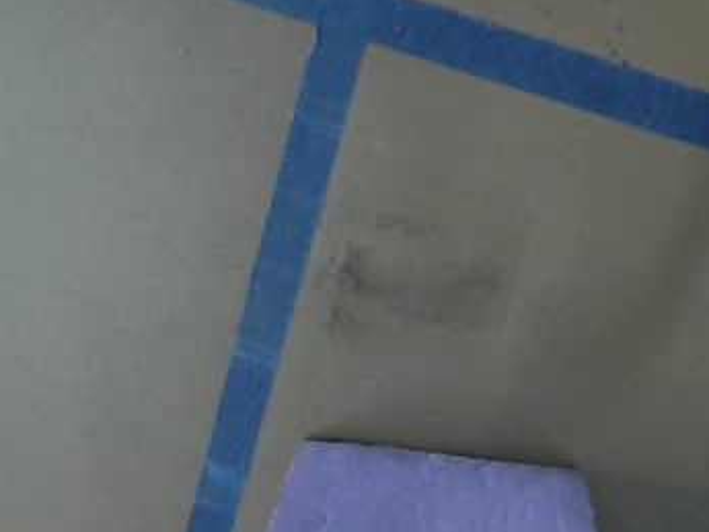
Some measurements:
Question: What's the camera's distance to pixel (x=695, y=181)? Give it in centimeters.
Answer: 17.6 cm

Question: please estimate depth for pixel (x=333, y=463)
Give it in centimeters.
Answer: 19.2 cm

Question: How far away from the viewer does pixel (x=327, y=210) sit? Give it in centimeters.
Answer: 18.9 cm

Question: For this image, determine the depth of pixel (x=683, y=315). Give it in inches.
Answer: 7.2 in

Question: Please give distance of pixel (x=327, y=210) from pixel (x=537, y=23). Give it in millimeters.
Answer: 53 mm

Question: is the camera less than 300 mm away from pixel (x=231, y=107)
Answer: yes

